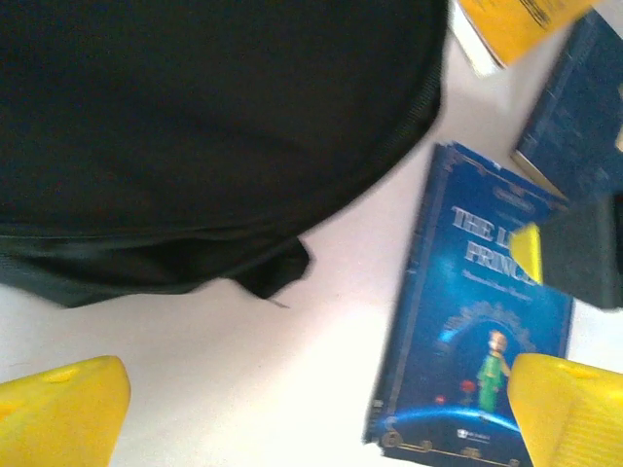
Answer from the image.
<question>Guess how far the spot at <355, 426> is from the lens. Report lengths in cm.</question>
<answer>I'd say 23.1 centimetres.</answer>
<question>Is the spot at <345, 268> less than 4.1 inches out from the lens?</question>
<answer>No.</answer>
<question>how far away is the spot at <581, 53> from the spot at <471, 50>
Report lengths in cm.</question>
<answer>About 12.6 centimetres, straight-line.</answer>
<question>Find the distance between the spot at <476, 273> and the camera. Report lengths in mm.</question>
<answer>Roughly 265 millimetres.</answer>
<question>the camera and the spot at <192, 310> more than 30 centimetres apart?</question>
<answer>No.</answer>
